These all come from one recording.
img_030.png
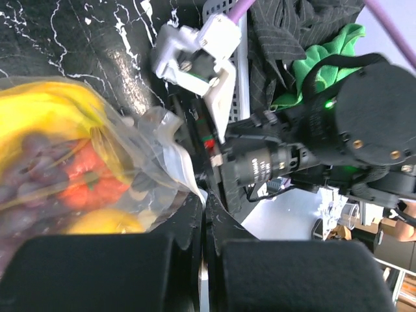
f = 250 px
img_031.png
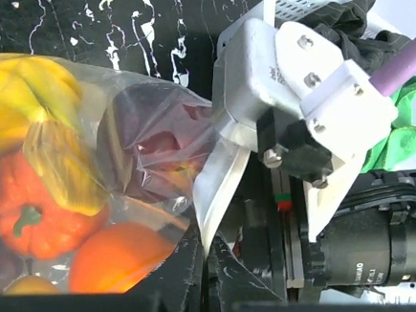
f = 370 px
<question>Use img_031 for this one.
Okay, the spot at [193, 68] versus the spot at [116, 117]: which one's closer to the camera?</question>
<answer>The spot at [116, 117].</answer>
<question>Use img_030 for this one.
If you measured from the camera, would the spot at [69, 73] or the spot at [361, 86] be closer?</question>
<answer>The spot at [361, 86].</answer>
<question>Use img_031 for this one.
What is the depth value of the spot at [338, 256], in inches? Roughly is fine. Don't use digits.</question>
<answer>Seven inches.</answer>
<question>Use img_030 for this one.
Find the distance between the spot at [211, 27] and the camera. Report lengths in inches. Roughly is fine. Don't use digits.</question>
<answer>Five inches.</answer>
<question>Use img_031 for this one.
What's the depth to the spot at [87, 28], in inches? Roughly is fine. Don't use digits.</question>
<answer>Thirteen inches.</answer>
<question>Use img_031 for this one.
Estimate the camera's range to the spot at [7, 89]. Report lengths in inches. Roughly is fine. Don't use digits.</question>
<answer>Eight inches.</answer>
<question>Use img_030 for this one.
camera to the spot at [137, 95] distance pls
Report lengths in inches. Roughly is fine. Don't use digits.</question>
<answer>Thirteen inches.</answer>
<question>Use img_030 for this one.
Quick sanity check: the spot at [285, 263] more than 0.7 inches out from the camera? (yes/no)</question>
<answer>Yes.</answer>
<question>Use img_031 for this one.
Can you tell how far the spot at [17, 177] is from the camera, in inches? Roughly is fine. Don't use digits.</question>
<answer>Eight inches.</answer>
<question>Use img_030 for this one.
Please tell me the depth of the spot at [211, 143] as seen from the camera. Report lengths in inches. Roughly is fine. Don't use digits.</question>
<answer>Seven inches.</answer>
